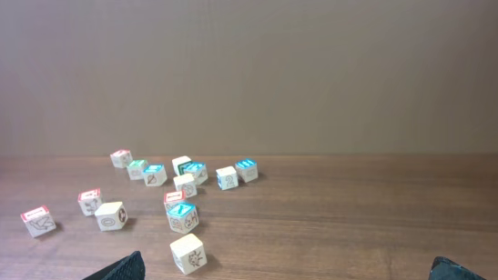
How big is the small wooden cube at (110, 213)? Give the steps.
Actual size ≈ 4.3 cm
Endpoints: (106, 202), (116, 229)
Size in the image = √((116 − 106)² + (229 − 202)²) = 29 px
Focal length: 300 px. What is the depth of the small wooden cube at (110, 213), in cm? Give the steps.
Depth = focal length × actual size / size in the image = 300 × 4.3 / 29 = 44.5 cm
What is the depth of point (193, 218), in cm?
42.2
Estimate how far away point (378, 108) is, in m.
0.588
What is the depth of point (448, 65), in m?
0.539
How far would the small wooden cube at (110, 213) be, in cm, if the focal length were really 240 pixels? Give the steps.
Depth = focal length × actual size / size in the image = 240 × 4.3 / 29 = 35.6 cm
